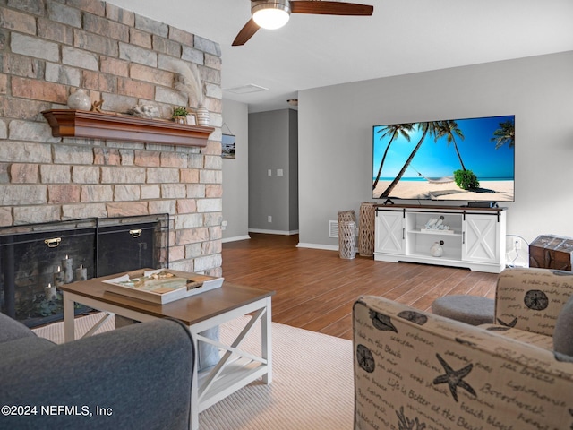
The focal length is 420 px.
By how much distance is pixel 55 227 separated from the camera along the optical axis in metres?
3.00

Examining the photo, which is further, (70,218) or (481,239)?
(481,239)

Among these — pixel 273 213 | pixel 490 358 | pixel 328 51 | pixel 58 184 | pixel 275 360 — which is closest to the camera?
pixel 490 358

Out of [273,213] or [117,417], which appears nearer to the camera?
[117,417]

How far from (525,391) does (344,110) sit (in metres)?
5.66

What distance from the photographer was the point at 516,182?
16.0 ft

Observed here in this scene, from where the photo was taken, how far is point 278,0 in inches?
99.0

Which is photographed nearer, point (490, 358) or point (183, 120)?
point (490, 358)

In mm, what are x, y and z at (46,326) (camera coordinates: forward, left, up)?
(2945, 1685, -781)

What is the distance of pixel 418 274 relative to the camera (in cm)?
462

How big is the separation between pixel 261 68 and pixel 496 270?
3.63m

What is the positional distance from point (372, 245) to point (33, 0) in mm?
4432

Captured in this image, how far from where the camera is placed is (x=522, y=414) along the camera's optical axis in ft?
2.28

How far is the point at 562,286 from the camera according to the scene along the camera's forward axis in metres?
1.55

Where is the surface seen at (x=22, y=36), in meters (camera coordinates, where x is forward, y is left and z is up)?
(2.78, 1.75, 1.18)

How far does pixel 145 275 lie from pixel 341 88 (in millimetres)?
4654

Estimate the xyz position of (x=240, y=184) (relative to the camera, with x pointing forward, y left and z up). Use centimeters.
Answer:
(759, 83, 56)

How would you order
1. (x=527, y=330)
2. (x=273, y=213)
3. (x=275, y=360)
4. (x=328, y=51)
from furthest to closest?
(x=273, y=213) → (x=328, y=51) → (x=275, y=360) → (x=527, y=330)

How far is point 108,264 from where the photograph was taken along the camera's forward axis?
11.1 ft

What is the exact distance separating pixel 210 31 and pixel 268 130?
13.7 feet

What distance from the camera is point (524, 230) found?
4828 mm

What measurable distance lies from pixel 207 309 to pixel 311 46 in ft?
11.3

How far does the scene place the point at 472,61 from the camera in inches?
193
